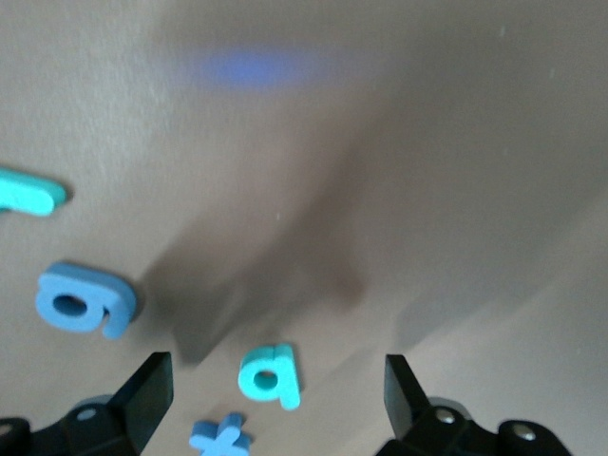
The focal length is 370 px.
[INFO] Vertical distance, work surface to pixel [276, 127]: 0.0 cm
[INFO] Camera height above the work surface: 12.5 cm
